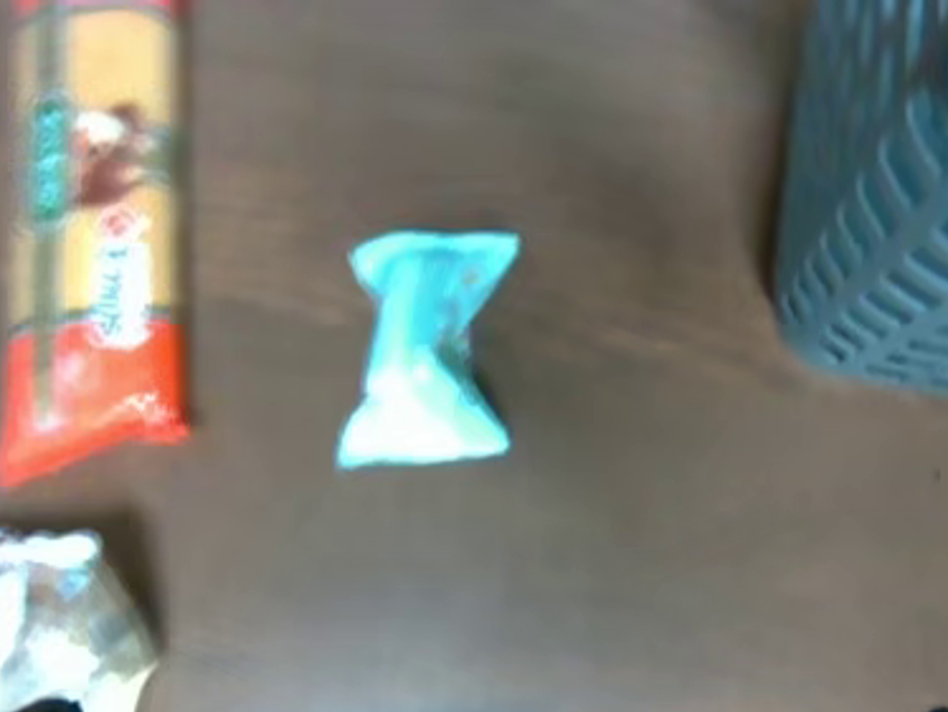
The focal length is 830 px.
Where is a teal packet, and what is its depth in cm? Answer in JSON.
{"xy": [424, 421], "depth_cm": 39.2}
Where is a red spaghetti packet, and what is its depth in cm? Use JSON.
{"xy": [97, 345], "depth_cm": 40.3}
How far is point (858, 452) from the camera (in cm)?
43.4
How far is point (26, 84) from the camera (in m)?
0.439
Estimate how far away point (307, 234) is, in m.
0.452
